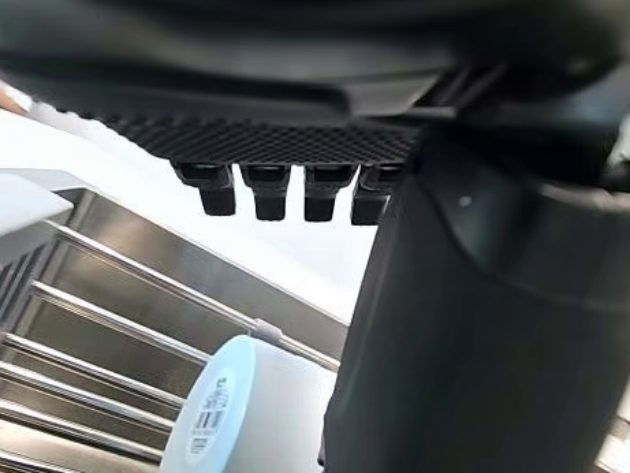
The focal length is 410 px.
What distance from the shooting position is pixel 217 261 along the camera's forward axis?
32.5cm

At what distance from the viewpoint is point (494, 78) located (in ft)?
0.17

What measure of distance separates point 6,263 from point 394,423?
16.6 centimetres

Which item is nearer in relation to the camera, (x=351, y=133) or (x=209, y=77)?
(x=209, y=77)

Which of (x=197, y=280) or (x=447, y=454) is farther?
(x=197, y=280)

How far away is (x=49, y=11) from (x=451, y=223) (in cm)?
5.0

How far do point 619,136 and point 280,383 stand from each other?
0.12 meters

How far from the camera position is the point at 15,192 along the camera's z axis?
0.571 ft

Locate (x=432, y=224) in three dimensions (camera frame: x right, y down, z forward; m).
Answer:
(0.016, -0.001, 0.055)

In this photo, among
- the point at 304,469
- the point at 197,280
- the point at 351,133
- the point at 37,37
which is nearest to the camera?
the point at 37,37

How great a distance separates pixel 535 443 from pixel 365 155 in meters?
0.06

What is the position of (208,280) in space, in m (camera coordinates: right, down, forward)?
(-0.085, 0.036, 0.321)

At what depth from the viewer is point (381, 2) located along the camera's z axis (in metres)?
0.04

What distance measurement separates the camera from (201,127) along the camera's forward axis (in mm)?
71

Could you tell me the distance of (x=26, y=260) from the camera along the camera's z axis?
0.598 ft

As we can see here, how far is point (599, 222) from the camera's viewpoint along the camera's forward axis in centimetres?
4.6

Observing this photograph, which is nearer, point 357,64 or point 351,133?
point 357,64

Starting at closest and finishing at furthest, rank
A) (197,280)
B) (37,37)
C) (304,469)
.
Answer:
1. (37,37)
2. (304,469)
3. (197,280)

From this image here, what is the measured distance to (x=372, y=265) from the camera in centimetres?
6.7

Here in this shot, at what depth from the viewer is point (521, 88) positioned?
0.05 metres

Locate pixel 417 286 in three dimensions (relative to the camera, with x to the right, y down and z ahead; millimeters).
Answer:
(14, 7, 56)

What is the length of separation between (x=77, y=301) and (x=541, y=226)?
0.28 meters
